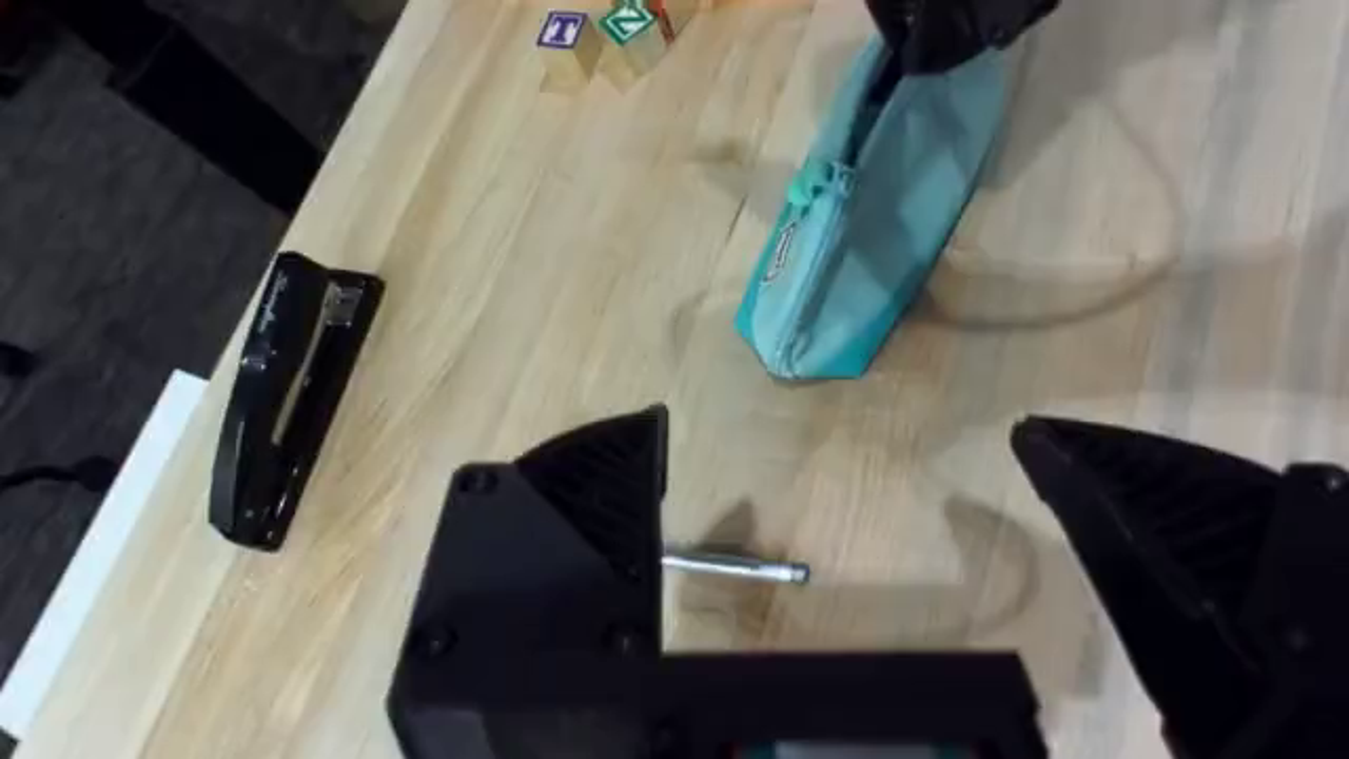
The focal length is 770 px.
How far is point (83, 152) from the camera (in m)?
2.069
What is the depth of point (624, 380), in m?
0.444
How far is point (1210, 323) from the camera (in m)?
0.375
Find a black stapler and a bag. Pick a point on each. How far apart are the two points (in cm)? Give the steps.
Black stapler: at (321, 302), depth ≈ 47.1 cm
Bag: at (882, 182), depth ≈ 35.1 cm
Offset in the image plane ≈ 31.3 cm
Depth offset = 47.1 - 35.1 = 12.0 cm
Total distance = sqrt(offset in the image plane^2 + depth offset^2) = sqrt(31.3^2 + 12.0^2) = 33.5 cm
